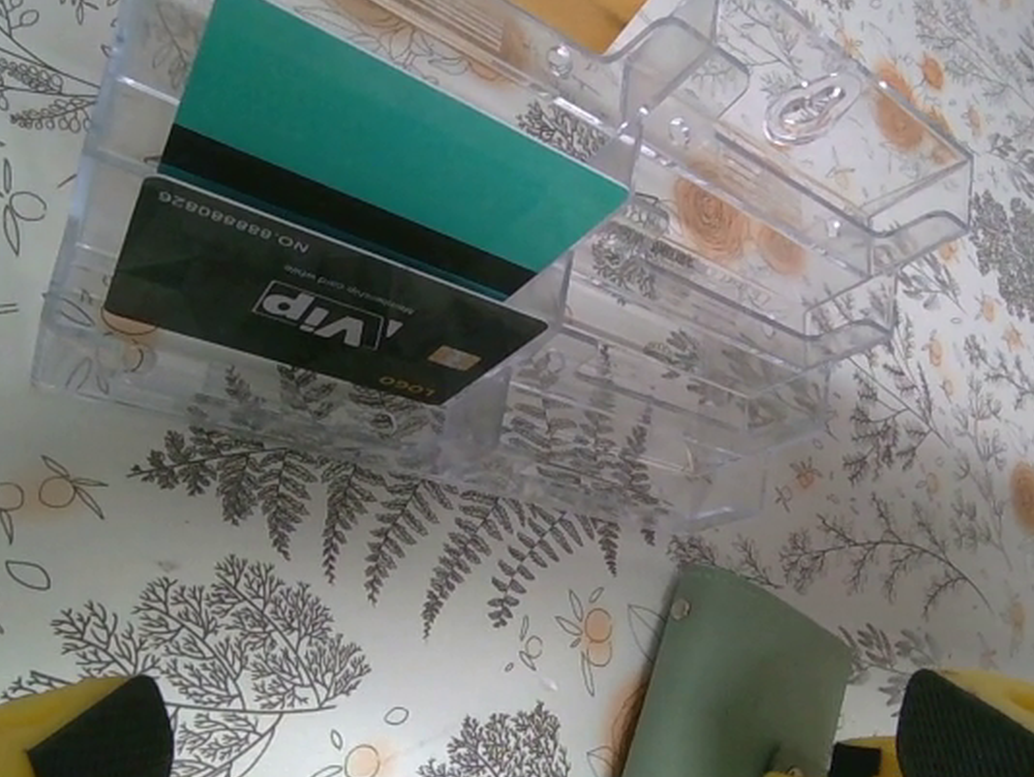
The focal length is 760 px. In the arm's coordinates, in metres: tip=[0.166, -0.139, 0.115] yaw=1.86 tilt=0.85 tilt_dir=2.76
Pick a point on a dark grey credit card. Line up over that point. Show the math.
Dark grey credit card: at (212, 270)
Going straight down, the gripper lands at: (275, 644)
Error right in the picture ~ -0.026 m
Error up in the picture ~ 0.078 m
Picture right, in the arm's axes = (cos(yaw), sin(yaw)) = (cos(1.86), sin(1.86)) = (-0.285, 0.958)
Picture up, in the arm's axes = (-sin(yaw), cos(yaw)) = (-0.958, -0.285)
Move = error right * picture right + error up * picture up = -0.026 * (-0.285, 0.958) + 0.078 * (-0.958, -0.285) = (-0.067, -0.047) m
Goal = tip + move = (0.166, -0.139) + (-0.067, -0.047) = (0.099, -0.186) m
Length of the move = sqrt((-0.067)**2 + (-0.047)**2) = 0.082 m
Lined up before moving (within 0.02 m)? 0.082 >= 0.02, so no
